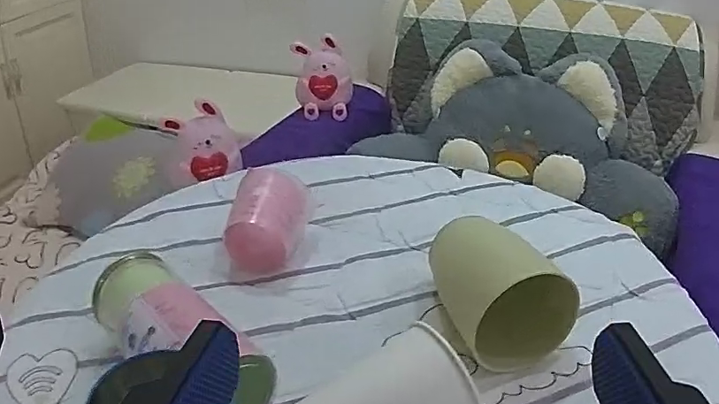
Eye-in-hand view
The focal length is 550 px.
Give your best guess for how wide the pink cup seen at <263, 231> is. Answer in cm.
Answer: 6.1
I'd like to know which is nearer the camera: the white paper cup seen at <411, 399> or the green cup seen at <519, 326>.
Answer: white paper cup
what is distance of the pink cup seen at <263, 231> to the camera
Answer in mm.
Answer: 403
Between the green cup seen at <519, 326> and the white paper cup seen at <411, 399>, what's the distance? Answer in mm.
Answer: 126
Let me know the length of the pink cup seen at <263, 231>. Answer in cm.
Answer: 8.6
